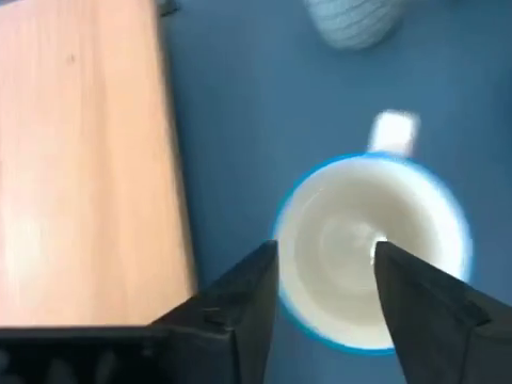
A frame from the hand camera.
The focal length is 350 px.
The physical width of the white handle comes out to 0.03 metres.
